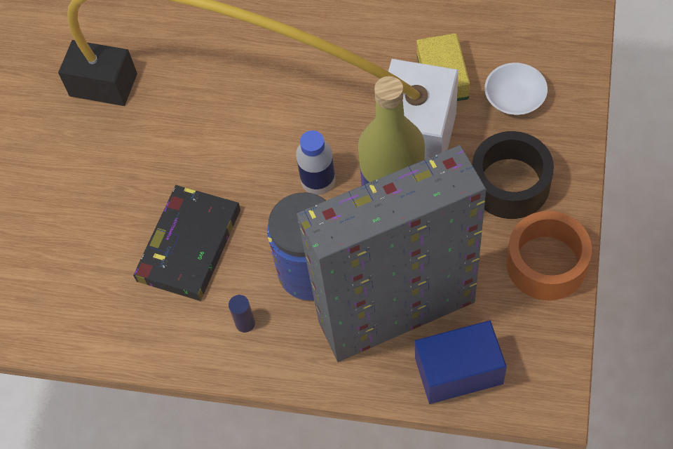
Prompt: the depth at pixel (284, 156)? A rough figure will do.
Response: 5 feet

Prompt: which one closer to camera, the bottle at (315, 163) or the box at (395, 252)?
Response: the box

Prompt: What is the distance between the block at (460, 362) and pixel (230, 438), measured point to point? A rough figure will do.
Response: 3 feet

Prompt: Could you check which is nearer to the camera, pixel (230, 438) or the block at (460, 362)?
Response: the block at (460, 362)

